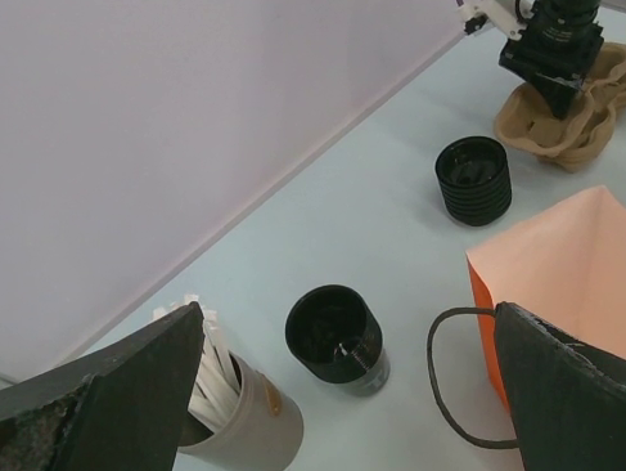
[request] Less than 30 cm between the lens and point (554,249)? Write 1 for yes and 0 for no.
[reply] 0
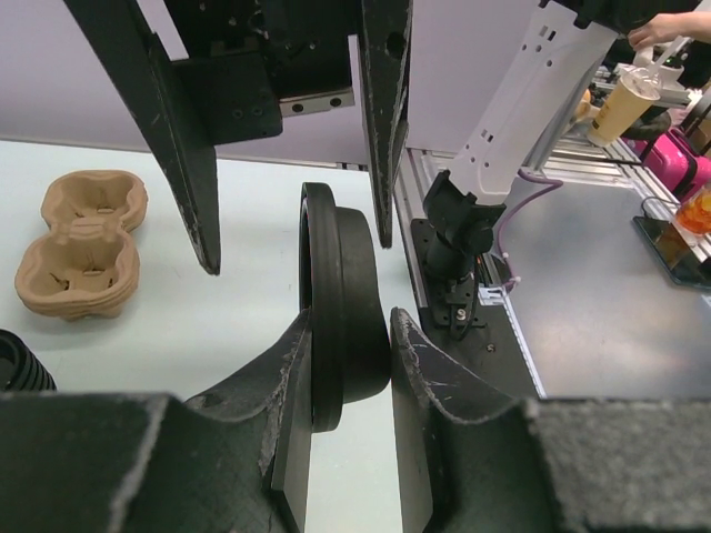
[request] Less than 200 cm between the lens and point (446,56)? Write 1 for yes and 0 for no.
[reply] 1
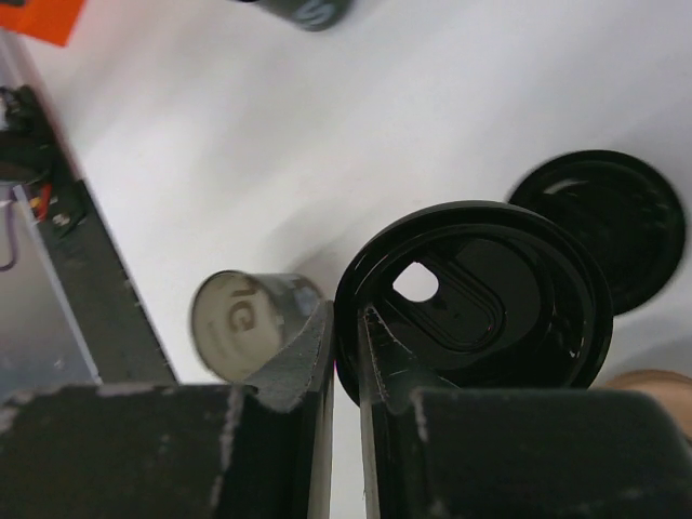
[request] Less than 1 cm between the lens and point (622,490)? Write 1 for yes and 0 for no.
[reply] 0
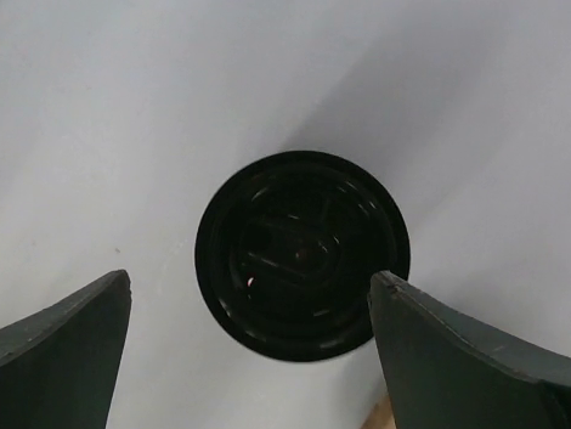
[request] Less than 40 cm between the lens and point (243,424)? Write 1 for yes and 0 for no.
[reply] 1
